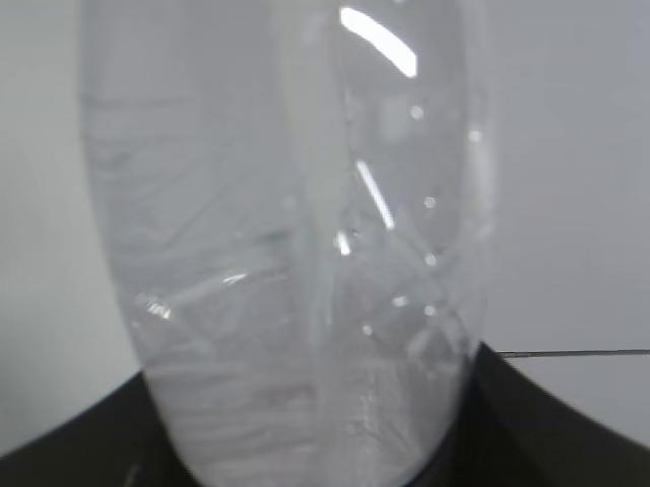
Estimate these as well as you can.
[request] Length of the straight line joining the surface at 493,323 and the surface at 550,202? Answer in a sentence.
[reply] My estimate is 10.6 cm.
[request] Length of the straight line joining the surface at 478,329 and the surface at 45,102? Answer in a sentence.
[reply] My estimate is 33.0 cm.
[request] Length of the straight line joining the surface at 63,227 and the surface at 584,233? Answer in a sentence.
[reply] My estimate is 36.4 cm.
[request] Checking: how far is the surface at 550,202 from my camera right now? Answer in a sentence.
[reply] That's 39.8 cm.
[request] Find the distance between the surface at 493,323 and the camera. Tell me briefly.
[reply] 39.7 cm or so.
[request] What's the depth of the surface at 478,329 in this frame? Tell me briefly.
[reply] About 39.2 cm from the camera.
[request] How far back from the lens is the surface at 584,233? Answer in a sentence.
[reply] It's about 39.2 cm away.
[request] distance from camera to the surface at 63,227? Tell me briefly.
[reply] 27.2 cm, roughly.
